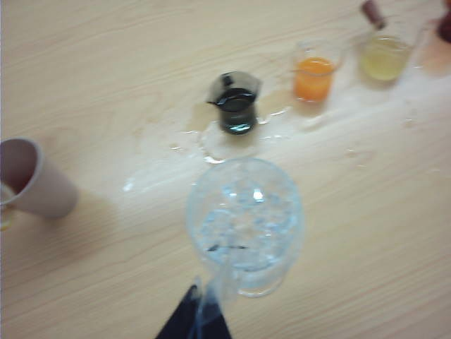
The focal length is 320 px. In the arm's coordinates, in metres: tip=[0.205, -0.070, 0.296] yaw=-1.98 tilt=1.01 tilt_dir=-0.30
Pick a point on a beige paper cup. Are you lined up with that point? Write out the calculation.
Beige paper cup: pixel (35, 187)
Spot straight below the gripper: (262, 333)
Gap right in the image ≈ -0.222 m
Gap up in the image ≈ 0.126 m
Image right, in the arm's axes = (cos(yaw), sin(yaw)) = (cos(-1.98), sin(-1.98)) = (-0.398, -0.917)
Image up, in the arm's axes = (-sin(yaw), cos(yaw)) = (0.917, -0.398)
Move = gap right × image right + gap up × image up = -0.222 × (-0.398, -0.917) + 0.126 × (0.917, -0.398) = (0.204, 0.153) m
New position = tip + move = (0.205, -0.070) + (0.204, 0.153) = (0.409, 0.083) m
Distance to move = √(0.204² + 0.153²) = 0.255 m
Lined up (within 0.02 m)? 0.255 ≥ 0.02, so no
